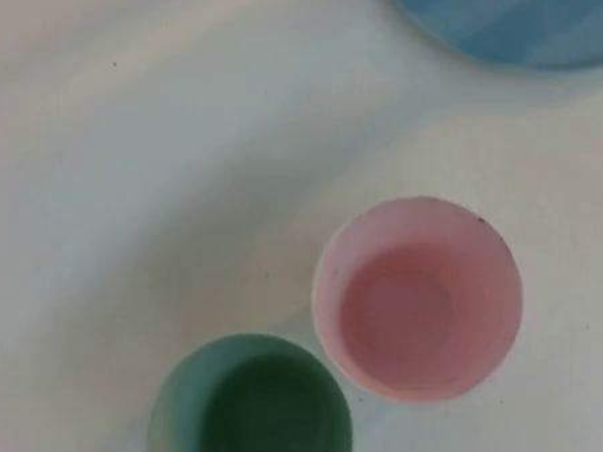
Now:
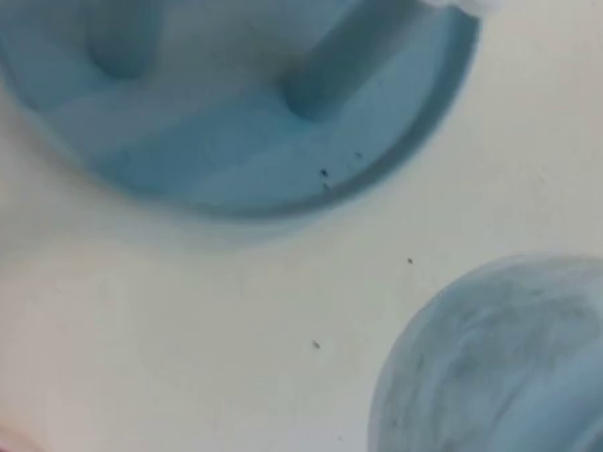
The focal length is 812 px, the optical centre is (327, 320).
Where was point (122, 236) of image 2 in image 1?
[478, 99]
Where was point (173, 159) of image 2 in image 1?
[513, 34]
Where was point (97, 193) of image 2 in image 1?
[458, 69]
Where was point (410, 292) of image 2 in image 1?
out of view
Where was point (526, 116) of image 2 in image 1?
out of view
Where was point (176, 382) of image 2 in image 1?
[529, 205]
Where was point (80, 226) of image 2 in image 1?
[447, 94]
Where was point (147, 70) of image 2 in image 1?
out of view
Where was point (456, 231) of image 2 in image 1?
out of view
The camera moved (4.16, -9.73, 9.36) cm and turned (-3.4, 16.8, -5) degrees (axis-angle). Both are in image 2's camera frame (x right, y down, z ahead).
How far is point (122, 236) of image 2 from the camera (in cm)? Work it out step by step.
Same point in image 1: (478, 99)
Lens distortion: small
Without the rotation = (478, 99) rotated by (3.4, -16.8, 5) degrees = (260, 53)
Shift in y = 53 − 236 = -183 px
Pixels from centre = 53 − 320 = -267 px
Depth = (focal length × move down − pixels from centre × move ahead) ÷ shift = (812 × (-9.73) − (-267) × 9.36) ÷ (-183) = (-7900.76 − (-2499.12)) ÷ (-183) = -5401.64 ÷ (-183) = 29.5 cm
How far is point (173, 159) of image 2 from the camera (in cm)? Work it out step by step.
Same point in image 1: (513, 34)
Lens distortion: small
Without the rotation = (513, 34) rotated by (3.4, -16.8, 5) degrees = (299, -6)
Shift in y = -6 − 159 = -165 px
Pixels from centre = -6 − 320 = -326 px
Depth = (focal length × move down − pixels from centre × move ahead) ÷ shift = (812 × (-9.73) − (-326) × 9.36) ÷ (-165) = (-7900.76 − (-3051.36)) ÷ (-165) = -4849.4 ÷ (-165) = 29.4 cm
